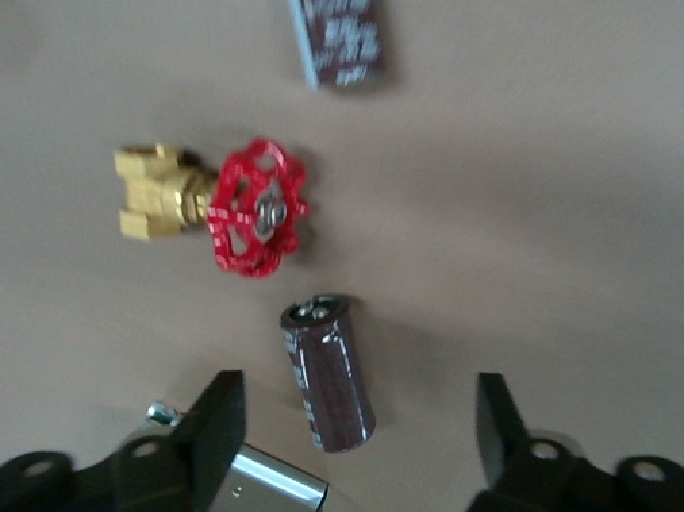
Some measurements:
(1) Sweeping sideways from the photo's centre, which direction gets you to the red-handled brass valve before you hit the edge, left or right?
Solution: left
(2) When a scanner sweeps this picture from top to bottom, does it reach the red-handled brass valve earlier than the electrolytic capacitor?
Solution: yes
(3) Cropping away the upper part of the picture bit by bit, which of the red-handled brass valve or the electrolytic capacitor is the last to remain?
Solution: the electrolytic capacitor
